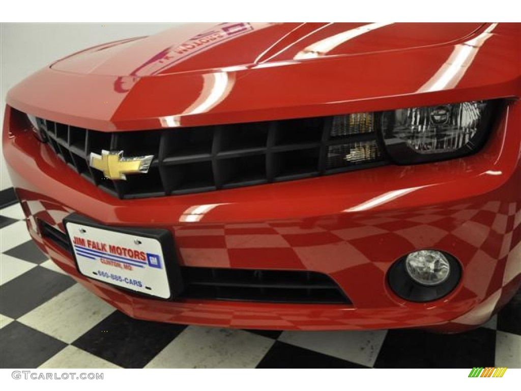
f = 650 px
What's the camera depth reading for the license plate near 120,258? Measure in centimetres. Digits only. 175
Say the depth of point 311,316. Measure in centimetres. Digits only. 168
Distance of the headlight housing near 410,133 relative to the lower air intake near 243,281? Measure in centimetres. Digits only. 58
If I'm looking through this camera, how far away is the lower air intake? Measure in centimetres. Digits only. 174
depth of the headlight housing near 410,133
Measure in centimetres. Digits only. 158
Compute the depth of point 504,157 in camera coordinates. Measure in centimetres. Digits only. 153
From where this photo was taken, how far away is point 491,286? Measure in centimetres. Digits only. 163
